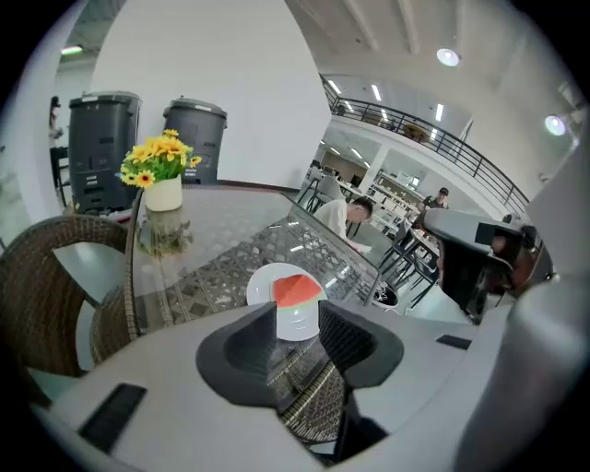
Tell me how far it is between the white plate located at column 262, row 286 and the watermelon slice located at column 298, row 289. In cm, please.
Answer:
Roughly 7.0 centimeters.
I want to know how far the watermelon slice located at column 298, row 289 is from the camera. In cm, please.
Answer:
Roughly 20.6 centimeters.
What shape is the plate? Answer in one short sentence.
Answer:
The plate is round.
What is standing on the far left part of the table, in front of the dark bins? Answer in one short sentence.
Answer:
It is a white pot of yellow flowers.
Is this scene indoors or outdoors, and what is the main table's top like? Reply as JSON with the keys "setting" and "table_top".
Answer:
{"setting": "indoors", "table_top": "glass"}
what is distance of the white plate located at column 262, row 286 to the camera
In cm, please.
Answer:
Roughly 23.4 centimeters.
